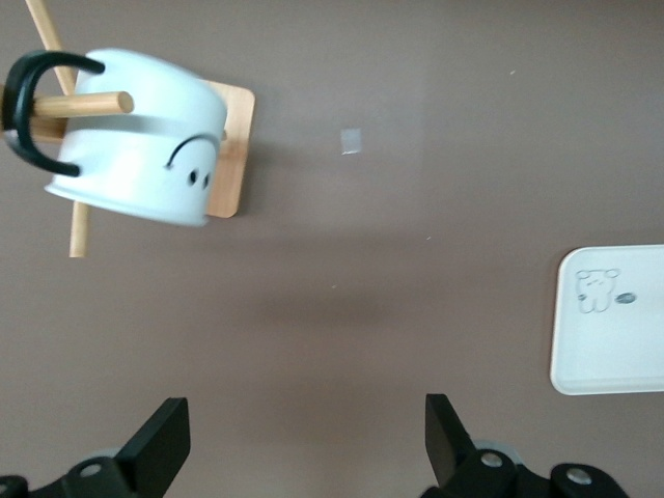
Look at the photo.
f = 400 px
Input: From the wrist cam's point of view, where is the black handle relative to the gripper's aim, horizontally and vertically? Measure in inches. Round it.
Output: left: 5 in; up: 6 in
